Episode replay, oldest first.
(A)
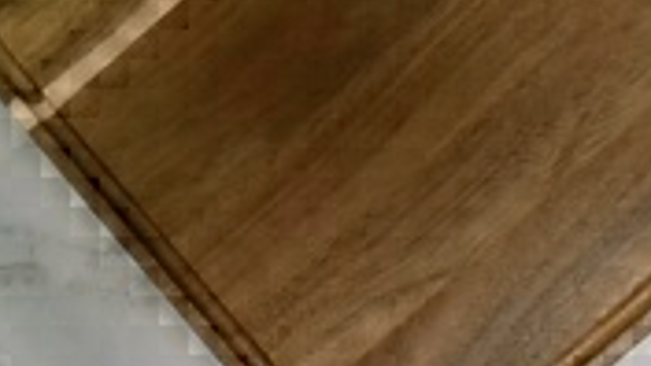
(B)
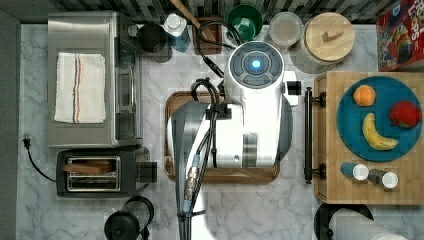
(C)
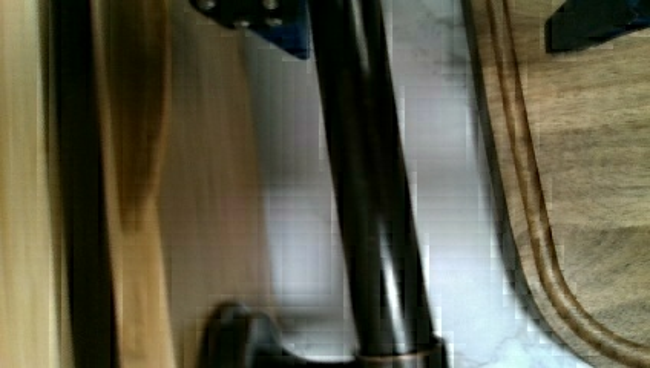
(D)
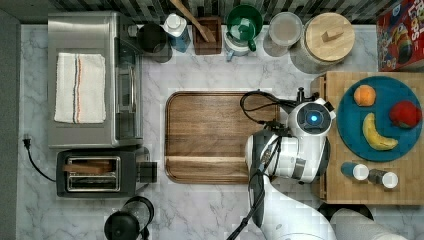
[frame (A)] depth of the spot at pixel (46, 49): 47.7 cm.
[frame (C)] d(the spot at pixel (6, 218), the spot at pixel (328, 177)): 14.2 cm.
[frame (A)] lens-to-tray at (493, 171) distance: 44.6 cm.
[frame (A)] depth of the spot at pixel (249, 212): 45.8 cm.
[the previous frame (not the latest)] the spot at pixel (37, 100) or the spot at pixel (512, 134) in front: The spot at pixel (37, 100).
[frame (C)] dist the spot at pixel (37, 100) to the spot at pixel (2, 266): 3.3 cm.
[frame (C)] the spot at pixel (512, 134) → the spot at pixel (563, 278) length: 6.1 cm.
